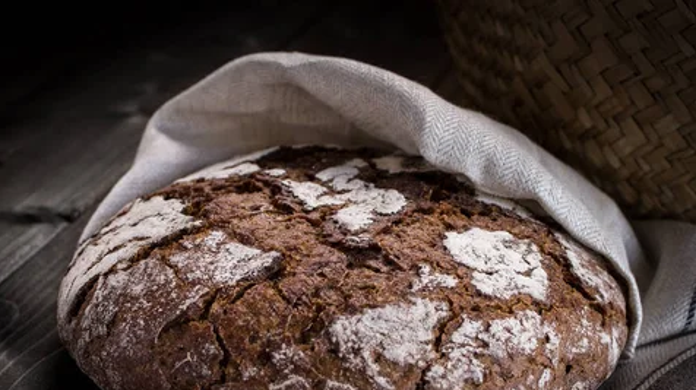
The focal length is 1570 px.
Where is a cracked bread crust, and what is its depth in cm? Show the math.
Position in the image: (339, 306)
Edge pixels: (63, 288), (625, 323)
Apparent size = sqrt((625 - 63)**2 + (323 - 288)**2) = 563 px
Physical size ~ 24.0 cm
Depth = focal length * physical size / apparent size = 1570 * 24.0 / 563 = 66.9 cm
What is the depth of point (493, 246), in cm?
69.5
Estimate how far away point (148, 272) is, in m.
0.685
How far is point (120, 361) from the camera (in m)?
0.673
